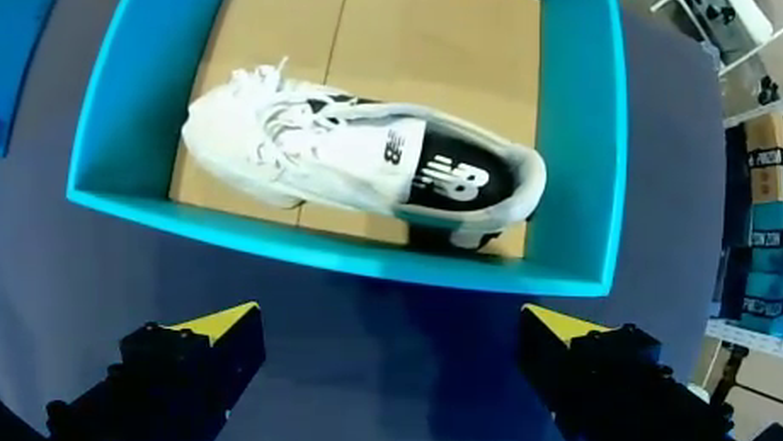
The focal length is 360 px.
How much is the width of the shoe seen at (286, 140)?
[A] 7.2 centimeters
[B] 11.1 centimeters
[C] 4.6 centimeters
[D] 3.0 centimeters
A
